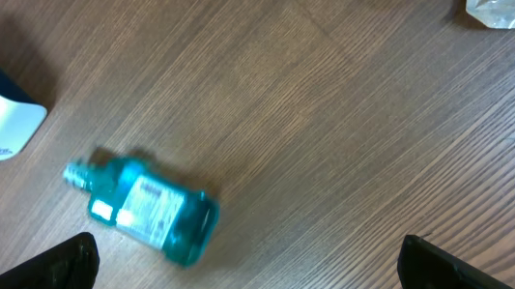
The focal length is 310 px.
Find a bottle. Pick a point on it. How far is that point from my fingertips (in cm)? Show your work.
Where the fingertips would meet: pixel (247, 250), depth ≈ 9.5 cm
Bottle: pixel (166, 214), depth ≈ 32.7 cm
Ahead = object depth - fingertip depth = 32.7 - 9.5 = 23.2 cm
Right of the fingertips ≈ -8.5 cm
Down from the fingertips ≈ 4.8 cm
Distance = sqrt(ahead^2 + right^2 + down^2) = sqrt(23.2^2 + (-8.5)^2 + 4.8^2) = 25.2 cm
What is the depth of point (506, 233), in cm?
31.6
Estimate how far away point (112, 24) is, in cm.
35.1
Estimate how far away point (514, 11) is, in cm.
28.1
